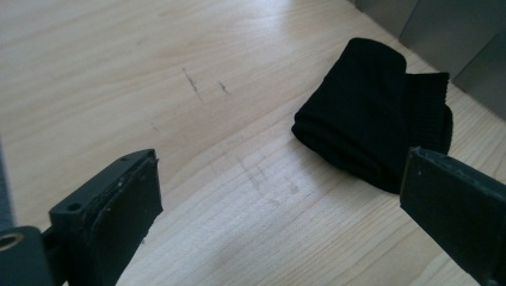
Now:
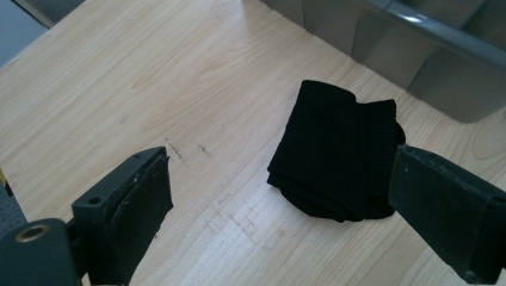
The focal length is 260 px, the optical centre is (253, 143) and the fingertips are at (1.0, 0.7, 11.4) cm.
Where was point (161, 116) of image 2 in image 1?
[184, 47]
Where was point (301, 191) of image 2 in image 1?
[334, 138]
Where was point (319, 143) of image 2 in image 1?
[361, 96]
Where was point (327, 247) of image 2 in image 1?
[345, 214]
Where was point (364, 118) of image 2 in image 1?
[412, 87]
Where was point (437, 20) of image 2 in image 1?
out of view
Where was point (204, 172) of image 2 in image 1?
[219, 109]
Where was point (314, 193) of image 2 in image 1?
[349, 143]
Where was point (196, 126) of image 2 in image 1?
[220, 65]
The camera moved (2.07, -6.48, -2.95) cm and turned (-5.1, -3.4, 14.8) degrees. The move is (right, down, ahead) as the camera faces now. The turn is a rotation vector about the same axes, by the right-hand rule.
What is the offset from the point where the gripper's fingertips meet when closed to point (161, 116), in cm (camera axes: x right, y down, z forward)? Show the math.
In image 1: (184, 47)
Lens distortion: small
Without the rotation = (184, 47) rotated by (5.1, 3.4, -14.8) degrees = (173, 41)
Shift in y = 41 - 116 = -75 px
Pixels from centre = 41 - 143 = -102 px
Depth = (focal length · move down - pixels from centre · move ahead) / shift = (260 · (-6.48) - (-102) · (-2.95)) / (-75) = (-1684.8 - 300.9) / (-75) = -1985.7 / (-75) = 26.5 cm
Right of the camera = (x - centre x) · depth / focal length = (161 - 253) · 26.5 / 260 = -9.4 cm
Down from the camera = (y - centre y) · depth / focal length = (116 - 143) · 26.5 / 260 = -2.8 cm
From the fingertips = (right, down, depth) - fingertips = (-9.4, -2.8, 26.5) - (1.0, 0.7, 11.4) = (-10.4, -3.5, 15.1) cm
Would closing now pinch that exact spot? no
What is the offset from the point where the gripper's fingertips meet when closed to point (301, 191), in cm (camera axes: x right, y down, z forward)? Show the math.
In image 1: (334, 138)
Lens distortion: small
Without the rotation = (334, 138) rotated by (5.1, 3.4, -14.8) degrees = (345, 91)
Shift in y = 91 - 191 = -100 px
Pixels from centre = 91 - 143 = -52 px
Depth = (focal length · move down - pixels from centre · move ahead) / shift = (260 · (-6.48) - (-52) · (-2.95)) / (-100) = (-1684.8 - 153.4) / (-100) = -1838.2 / (-100) = 18.4 cm
Right of the camera = (x - centre x) · depth / focal length = (301 - 253) · 18.4 / 260 = 3.4 cm
Down from the camera = (y - centre y) · depth / focal length = (191 - 143) · 18.4 / 260 = 3.4 cm
From the fingertips = (right, down, depth) - fingertips = (3.4, 3.4, 18.4) - (1.0, 0.7, 11.4) = (2.4, 2.7, 7.0) cm
Would closing now pinch that exact spot? no
